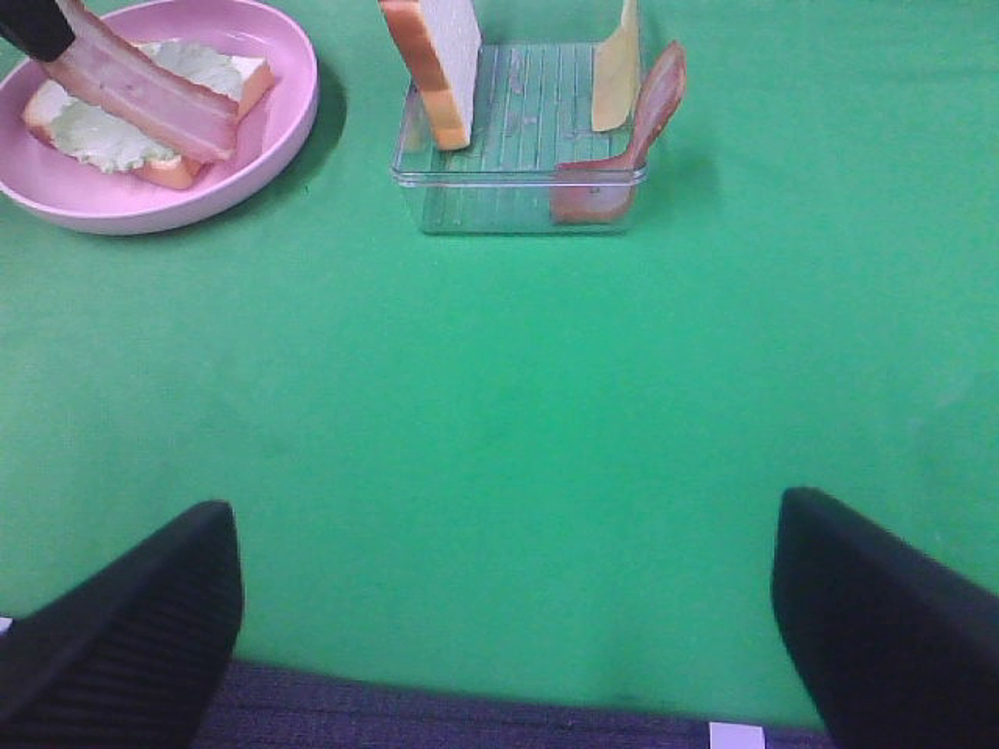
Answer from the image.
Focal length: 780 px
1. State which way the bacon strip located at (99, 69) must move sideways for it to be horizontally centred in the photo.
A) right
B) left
A
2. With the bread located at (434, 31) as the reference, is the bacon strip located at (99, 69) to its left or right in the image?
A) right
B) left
B
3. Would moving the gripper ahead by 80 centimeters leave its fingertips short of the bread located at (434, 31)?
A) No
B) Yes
A
